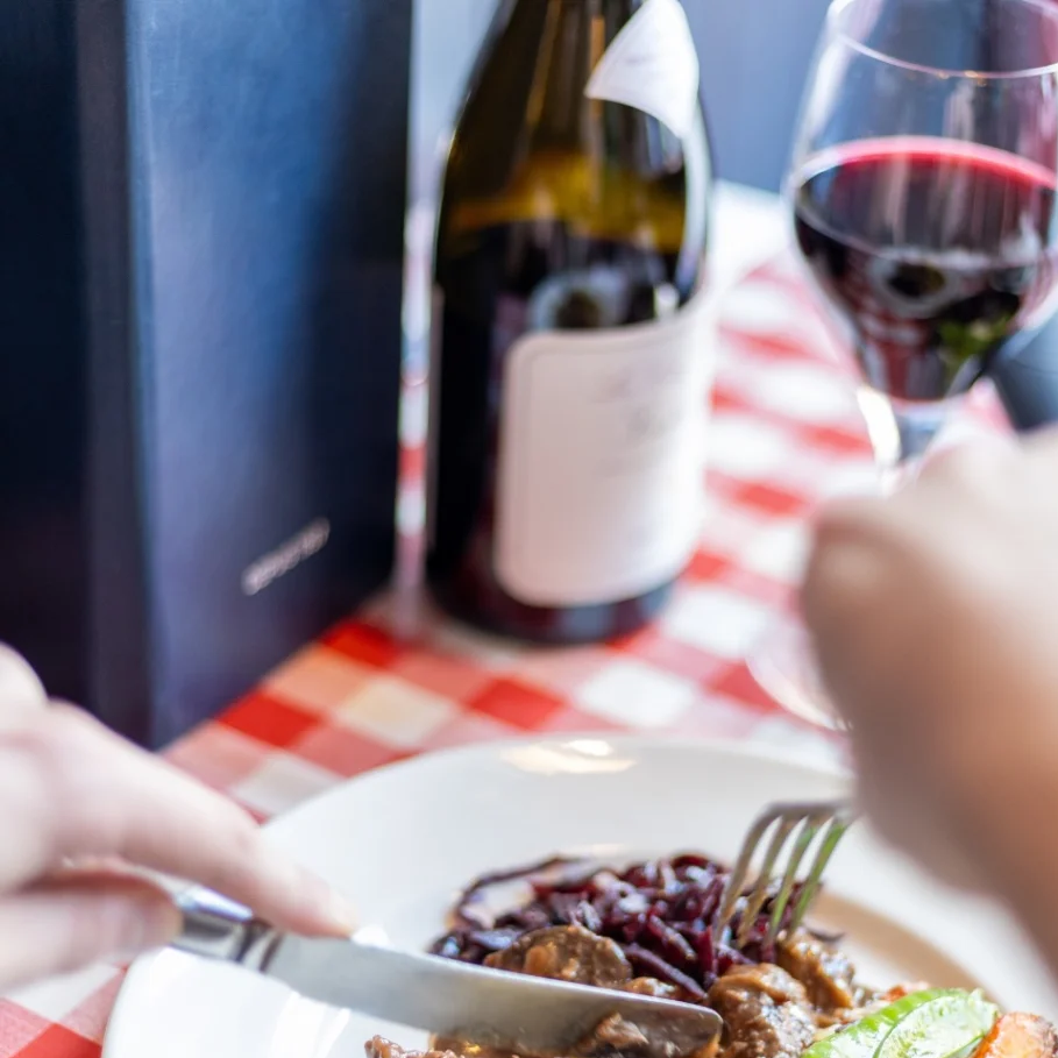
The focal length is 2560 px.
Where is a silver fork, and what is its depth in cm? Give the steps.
Location: (799, 859)
Edge pixels: (717, 942), (830, 802)
Size in the image = sqrt((830 - 717)^2 + (942 - 802)^2) = 180 px
Actual size: about 4.5 cm
Distance from the camera = focal length * actual size / size in the image = 2560 * 4.5 / 180 = 64.0 cm
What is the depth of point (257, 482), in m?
0.705
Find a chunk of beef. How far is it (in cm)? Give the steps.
Location: (565, 957)
Edge pixels: (489, 956), (629, 963)
Size in the image = sqrt((629 - 489)^2 + (963 - 956)^2) = 140 px
Actual size: about 3.5 cm
Distance from the camera = focal length * actual size / size in the image = 2560 * 3.5 / 140 = 64.0 cm
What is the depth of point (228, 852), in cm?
51.1
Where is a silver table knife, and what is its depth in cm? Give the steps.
Location: (454, 995)
Edge pixels: (178, 938), (707, 1043)
Size in the image = sqrt((707 - 178)^2 + (1043 - 938)^2) = 539 px
Actual size: about 12.7 cm
Distance from the camera = focal length * actual size / size in the image = 2560 * 12.7 / 539 = 60.3 cm
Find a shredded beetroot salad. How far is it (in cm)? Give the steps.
Location: (616, 914)
Edge pixels: (455, 907), (788, 907)
Size in the image = 788 - 455 = 333 px
Actual size: about 8.6 cm
Distance from the camera = focal length * actual size / size in the image = 2560 * 8.6 / 333 = 66.1 cm
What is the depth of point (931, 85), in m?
0.665
